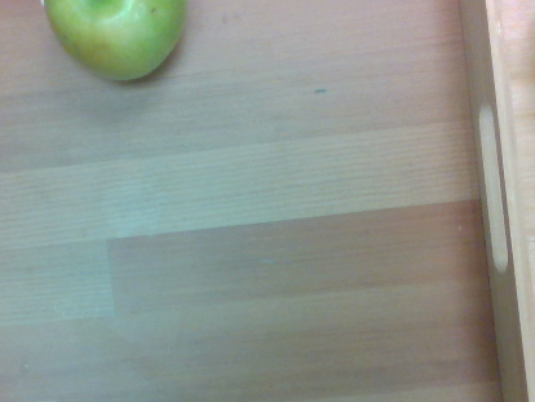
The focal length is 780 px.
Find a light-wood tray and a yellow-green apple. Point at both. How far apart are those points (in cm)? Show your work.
Light-wood tray: at (493, 226), depth ≈ 42.5 cm
Yellow-green apple: at (116, 16), depth ≈ 39.8 cm
Difference in the image plane ≈ 22.6 cm
Depth difference = 42.5 - 39.8 = 2.7 cm
Total distance = sqrt(difference in the image plane^2 + depth difference^2) = sqrt(22.6^2 + 2.7^2) = 22.8 cm
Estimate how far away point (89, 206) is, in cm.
45.2
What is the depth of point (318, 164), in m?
0.447
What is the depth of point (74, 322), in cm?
44.9
